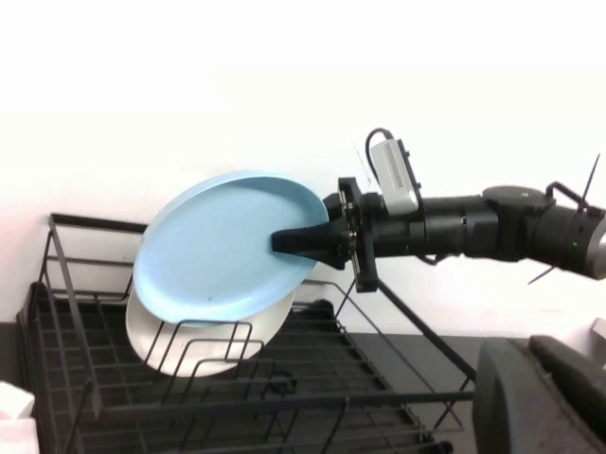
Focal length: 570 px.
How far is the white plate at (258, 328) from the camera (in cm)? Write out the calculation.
Real size ≈ 17.1 cm
Edges: (127, 332), (274, 335)
Size in pixels = √((274 − 127)² + (335 − 332)²) = 147 px
Distance from the camera = focal length × real size / size in pixels = 570 × 17.1 / 147 = 66.3 cm
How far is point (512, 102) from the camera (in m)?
0.820
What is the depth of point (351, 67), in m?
0.687
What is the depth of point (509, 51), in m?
0.771
